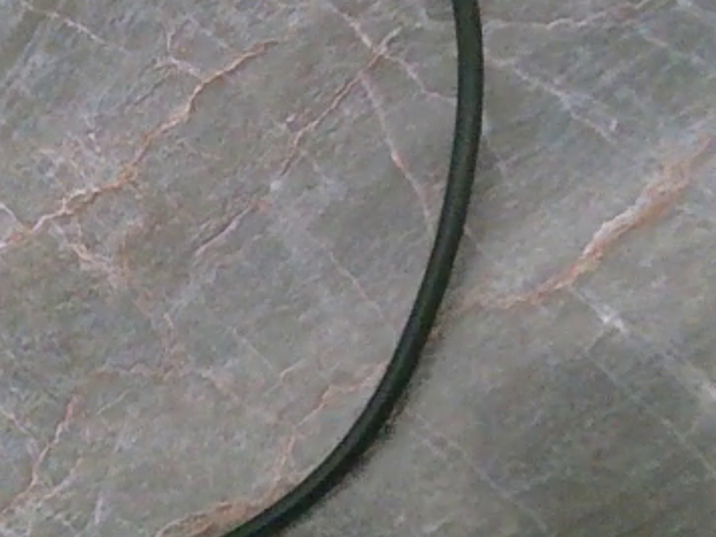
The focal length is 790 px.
depth of pixel <704, 225> ... 9.9 centimeters.
straight-line distance pixel <704, 225> to pixel <589, 263> ... 1.4 centimeters.
pixel <589, 263> depth value ... 10.1 centimeters.
dist pixel <297, 447> to pixel <600, 19> ... 6.9 centimeters.
depth to pixel <297, 447> ... 10.6 centimeters.
range to pixel <600, 19> ... 10.7 centimeters.
distance from camera to pixel <182, 255> ... 11.6 centimeters.
